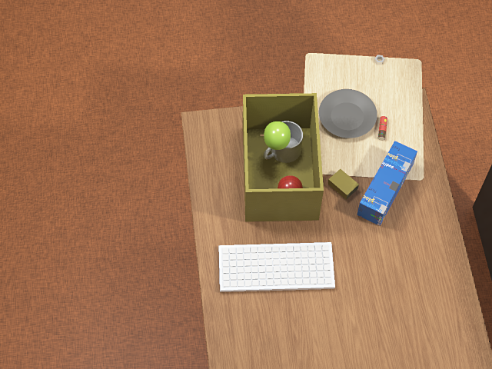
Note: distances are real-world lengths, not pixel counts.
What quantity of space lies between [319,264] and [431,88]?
155.2cm

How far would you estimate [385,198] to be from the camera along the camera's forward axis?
261.3 centimetres

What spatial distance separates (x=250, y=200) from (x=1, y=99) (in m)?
1.686

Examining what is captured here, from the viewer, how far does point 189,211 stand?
3.639 meters

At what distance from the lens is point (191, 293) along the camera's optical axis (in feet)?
11.423

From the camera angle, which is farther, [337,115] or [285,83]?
[285,83]

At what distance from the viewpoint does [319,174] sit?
99.80 inches

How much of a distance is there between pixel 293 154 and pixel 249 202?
0.770 feet

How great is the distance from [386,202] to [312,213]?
0.198 meters

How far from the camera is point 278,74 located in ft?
12.912

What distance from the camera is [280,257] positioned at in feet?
8.503

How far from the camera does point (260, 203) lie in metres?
2.565

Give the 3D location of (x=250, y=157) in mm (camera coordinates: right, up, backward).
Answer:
(14, 74, -2750)

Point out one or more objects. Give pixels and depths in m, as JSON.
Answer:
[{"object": "block", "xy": [343, 184], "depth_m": 2.685}, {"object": "battery", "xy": [382, 127], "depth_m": 2.779}]

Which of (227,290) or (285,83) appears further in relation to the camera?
(285,83)

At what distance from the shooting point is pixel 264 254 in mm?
2598

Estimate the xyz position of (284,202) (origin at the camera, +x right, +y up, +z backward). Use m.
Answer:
(0.100, -0.047, -2.564)

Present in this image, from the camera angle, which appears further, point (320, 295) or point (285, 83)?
point (285, 83)
